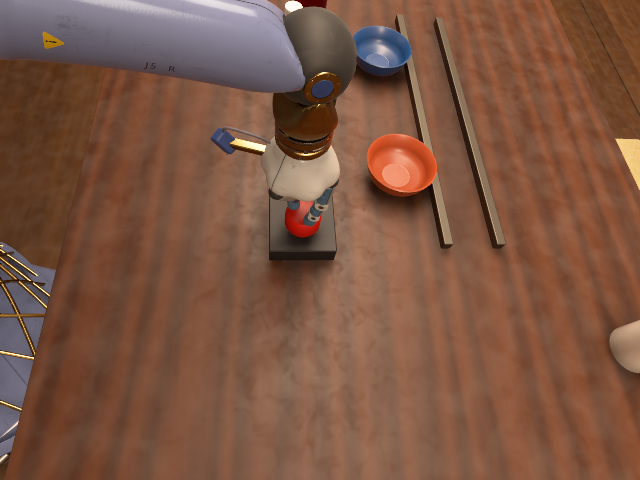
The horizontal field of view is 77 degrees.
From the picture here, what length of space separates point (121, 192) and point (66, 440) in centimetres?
35.1

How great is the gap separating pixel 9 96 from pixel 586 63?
8.799ft

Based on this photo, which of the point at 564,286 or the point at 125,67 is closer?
the point at 125,67

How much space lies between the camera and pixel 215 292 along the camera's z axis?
587 millimetres

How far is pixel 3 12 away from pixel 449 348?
0.59 m

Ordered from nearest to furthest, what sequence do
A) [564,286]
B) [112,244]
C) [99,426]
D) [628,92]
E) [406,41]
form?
[99,426] → [112,244] → [564,286] → [406,41] → [628,92]

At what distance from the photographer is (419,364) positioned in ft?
1.89

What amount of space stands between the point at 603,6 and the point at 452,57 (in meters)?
2.27

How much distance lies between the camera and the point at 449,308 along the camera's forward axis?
24.36 inches

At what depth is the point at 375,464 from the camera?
1.684ft

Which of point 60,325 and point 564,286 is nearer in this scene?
point 60,325

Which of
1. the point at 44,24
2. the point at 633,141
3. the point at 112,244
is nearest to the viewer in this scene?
the point at 44,24

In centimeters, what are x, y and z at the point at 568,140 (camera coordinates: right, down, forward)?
(49.4, -19.8, 80.7)

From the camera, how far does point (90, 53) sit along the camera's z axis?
25.2cm

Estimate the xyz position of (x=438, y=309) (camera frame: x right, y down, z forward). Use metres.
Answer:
(0.180, 0.106, 0.616)

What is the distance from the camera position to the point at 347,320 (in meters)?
0.59

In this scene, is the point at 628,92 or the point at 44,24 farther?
the point at 628,92

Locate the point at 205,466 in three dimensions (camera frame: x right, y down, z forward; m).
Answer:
(-0.139, 0.274, 0.491)

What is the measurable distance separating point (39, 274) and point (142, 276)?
64.4cm

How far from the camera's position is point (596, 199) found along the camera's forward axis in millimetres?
748

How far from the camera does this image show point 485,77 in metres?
0.86

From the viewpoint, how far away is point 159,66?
0.27 meters

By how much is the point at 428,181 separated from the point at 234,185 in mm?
322
